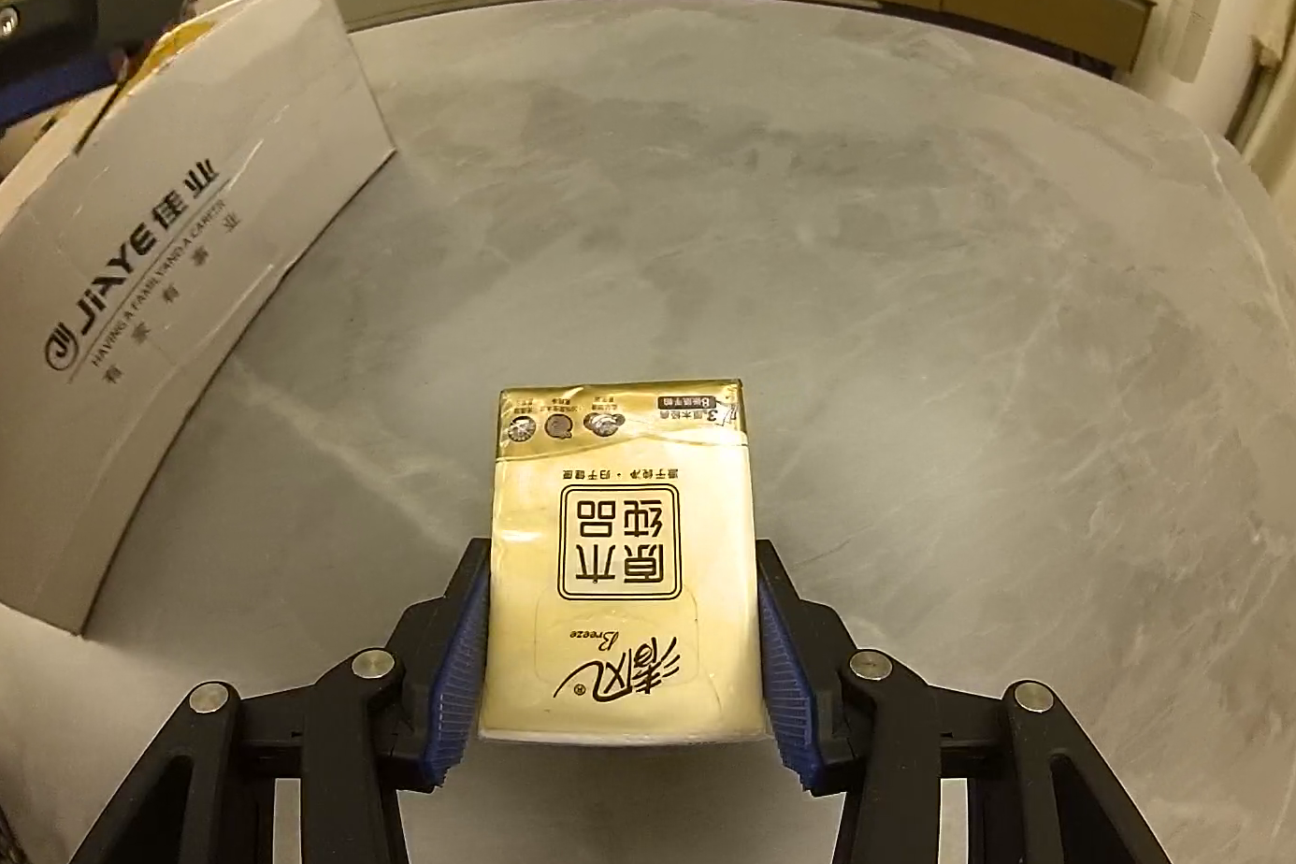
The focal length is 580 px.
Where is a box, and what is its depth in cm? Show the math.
Position in the image: (625, 570)
Endpoints: (491, 570), (754, 559)
Size in the image = √((754 − 491)² + (570 − 559)²) = 263 px
True size ≈ 5.0 cm
Depth = focal length × true size / size in the image = 580 × 5.0 / 263 = 11.0 cm
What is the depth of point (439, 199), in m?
0.258
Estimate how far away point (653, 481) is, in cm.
11.1
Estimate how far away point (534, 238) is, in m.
0.232
